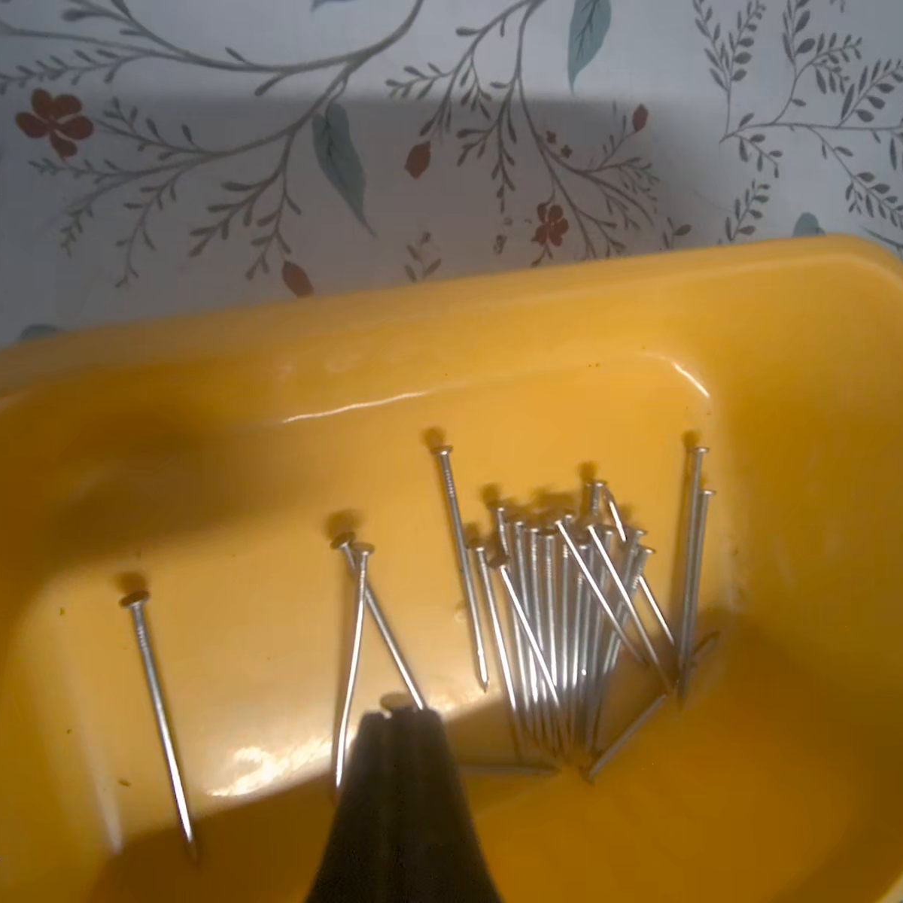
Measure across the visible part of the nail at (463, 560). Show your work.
True size ~ 7.3 cm
Edge pixels: (441, 446), (488, 684)
Apparent size = sqrt((488 - 441)**2 + (684 - 446)**2) = 243 px
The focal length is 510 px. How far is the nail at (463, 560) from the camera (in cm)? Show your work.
Distance = focal length * true size / apparent size = 510 * 7.3 / 243 = 15.3 cm
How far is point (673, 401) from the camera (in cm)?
17.9
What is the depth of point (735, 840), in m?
0.15
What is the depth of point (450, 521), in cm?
15.3
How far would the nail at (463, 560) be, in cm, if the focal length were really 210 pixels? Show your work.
Distance = focal length * true size / apparent size = 210 * 7.3 / 243 = 6.3 cm
